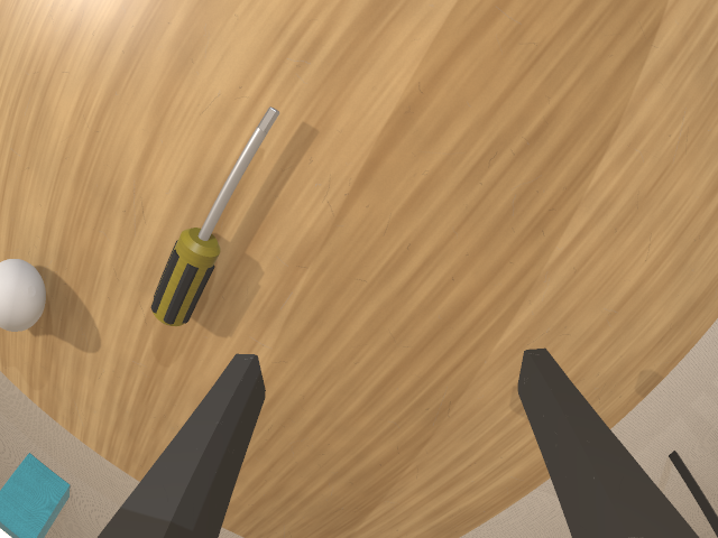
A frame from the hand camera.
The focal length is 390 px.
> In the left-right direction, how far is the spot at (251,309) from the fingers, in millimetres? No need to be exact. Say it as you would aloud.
Seventy-two millimetres to the left.
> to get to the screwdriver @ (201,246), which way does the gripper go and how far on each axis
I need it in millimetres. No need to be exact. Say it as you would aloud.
Eighty-five millimetres to the left; sixteen millimetres up; sixty-nine millimetres forward.
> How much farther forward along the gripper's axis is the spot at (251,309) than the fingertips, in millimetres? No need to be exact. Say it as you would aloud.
Eighty-eight millimetres.
